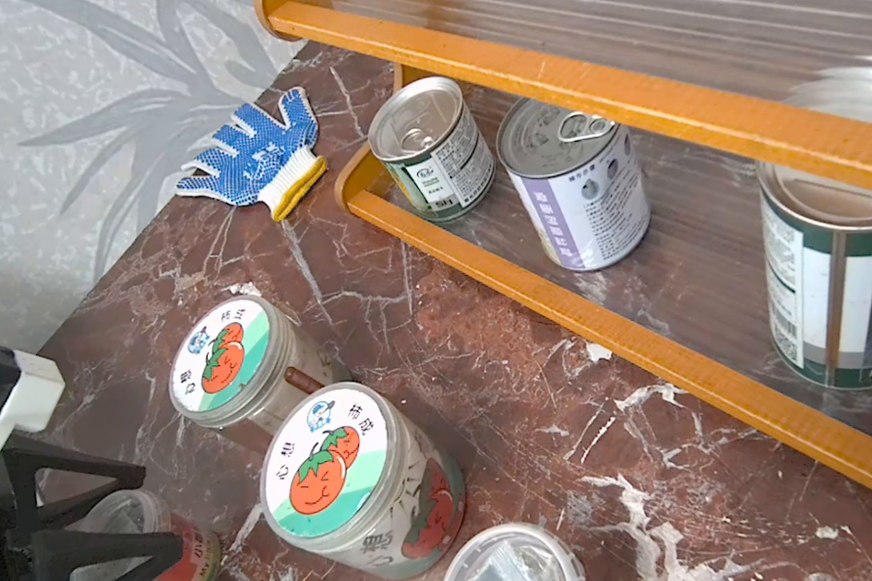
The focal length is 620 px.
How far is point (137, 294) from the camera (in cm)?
62.4
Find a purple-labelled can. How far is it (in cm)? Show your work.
Location: (568, 160)
Endpoints: (523, 203), (631, 150)
Size in pixels = √((631 - 523)² + (203 - 150)²) = 120 px
Physical size ≈ 6.7 cm
Depth = focal length · physical size / size in pixels = 620 · 6.7 / 120 = 34.6 cm
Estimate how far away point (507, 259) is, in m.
0.446
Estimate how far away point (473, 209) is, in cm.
48.2
